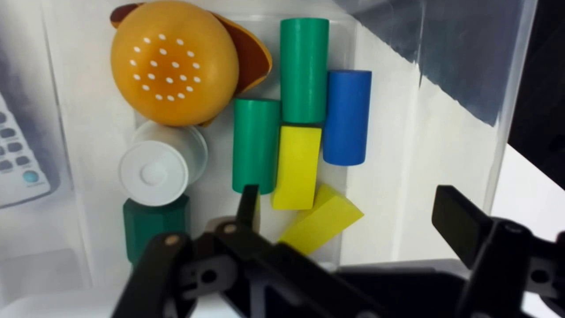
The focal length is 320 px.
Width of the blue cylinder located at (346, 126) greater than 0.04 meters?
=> No
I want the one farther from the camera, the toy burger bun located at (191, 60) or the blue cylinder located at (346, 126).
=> The blue cylinder
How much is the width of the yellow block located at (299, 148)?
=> 0.026 meters
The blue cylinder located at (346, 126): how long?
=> 0.061 meters
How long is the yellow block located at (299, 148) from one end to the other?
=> 0.059 meters
